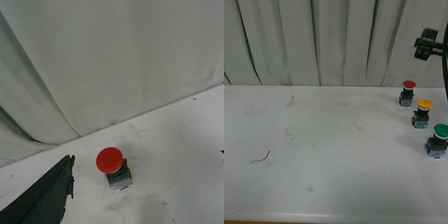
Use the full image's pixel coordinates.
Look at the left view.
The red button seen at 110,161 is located 158 mm from the end effector's fingertips.
